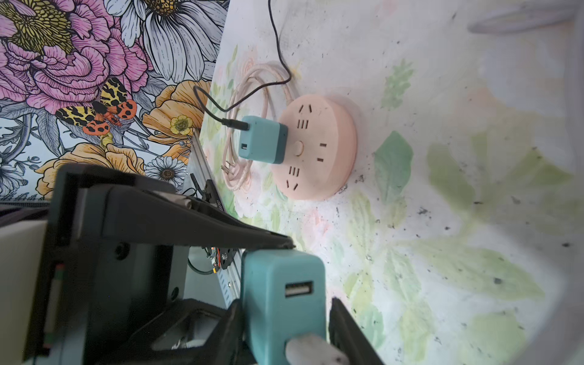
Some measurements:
Input: whats the distance to the teal plug at (262, 141) from the gripper fingers
Roughly is fine. Write numbers in words.
Output: One hundred fifty-one millimetres
Input: whats the distance to the round power strip at (313, 172) from the gripper fingers
Roughly is fine. Write numbers in words.
Output: One hundred twenty-three millimetres
